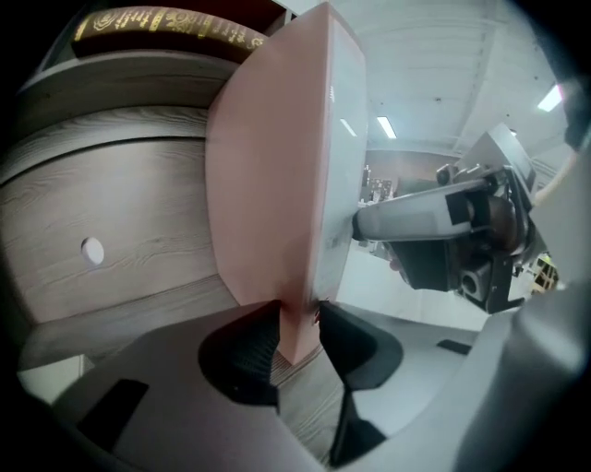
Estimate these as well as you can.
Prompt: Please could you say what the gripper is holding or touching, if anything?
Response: A flat, pinkish box-like object

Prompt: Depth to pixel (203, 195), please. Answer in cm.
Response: 22.6 centimeters

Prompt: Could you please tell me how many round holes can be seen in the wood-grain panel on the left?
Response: One

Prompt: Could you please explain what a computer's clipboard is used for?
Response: It temporarily stores content that has been copied or cut so that it can be pasted elsewhere.

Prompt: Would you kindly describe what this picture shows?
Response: A wide-angle view from a gripper shows its dark-tipped fingers at a flat pinkish object beside a grey wood-grain shelf, with another robotic arm and a bright room with ceiling lights on the right.

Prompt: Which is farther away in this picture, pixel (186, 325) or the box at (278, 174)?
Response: The box at (278, 174)

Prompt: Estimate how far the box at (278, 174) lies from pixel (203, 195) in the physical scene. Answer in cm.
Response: 21.7 centimeters

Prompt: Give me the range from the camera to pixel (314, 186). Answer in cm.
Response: 7.2 centimeters

